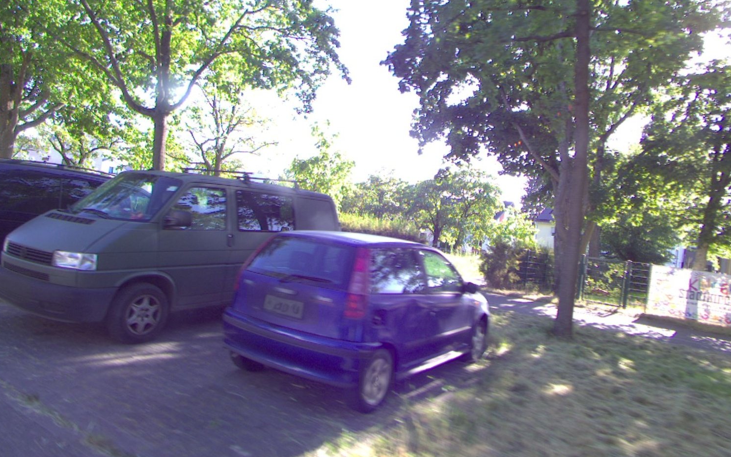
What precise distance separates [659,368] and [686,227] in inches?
450

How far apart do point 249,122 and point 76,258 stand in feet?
59.2

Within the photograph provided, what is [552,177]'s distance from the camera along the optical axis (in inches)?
719

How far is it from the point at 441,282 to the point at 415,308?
0.81m

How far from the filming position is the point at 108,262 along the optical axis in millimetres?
4942

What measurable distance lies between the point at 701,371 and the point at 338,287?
6084mm

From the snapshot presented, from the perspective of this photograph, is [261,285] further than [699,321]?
No

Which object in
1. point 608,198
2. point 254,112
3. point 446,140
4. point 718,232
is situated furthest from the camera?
point 254,112

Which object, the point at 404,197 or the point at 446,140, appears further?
the point at 404,197

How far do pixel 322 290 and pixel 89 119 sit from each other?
24578mm

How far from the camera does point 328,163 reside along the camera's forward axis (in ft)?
66.2

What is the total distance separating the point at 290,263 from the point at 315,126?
16173 mm

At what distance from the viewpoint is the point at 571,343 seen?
7569 millimetres

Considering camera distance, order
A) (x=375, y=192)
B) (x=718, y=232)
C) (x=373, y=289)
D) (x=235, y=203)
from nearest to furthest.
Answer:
(x=373, y=289) < (x=235, y=203) < (x=718, y=232) < (x=375, y=192)

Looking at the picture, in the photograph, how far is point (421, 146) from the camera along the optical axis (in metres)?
21.7

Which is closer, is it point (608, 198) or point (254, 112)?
point (608, 198)

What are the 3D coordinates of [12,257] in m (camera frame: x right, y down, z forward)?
(-3.70, 0.29, 5.22)

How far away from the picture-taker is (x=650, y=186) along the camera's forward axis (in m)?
16.1

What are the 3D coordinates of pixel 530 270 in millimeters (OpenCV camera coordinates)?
(6301, 1530, 18220)

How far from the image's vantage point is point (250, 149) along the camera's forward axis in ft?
86.4

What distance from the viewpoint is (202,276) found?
5.87 meters

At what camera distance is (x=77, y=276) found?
480cm

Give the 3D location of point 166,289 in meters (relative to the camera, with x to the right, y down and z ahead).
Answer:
(-2.28, 0.67, 5.65)
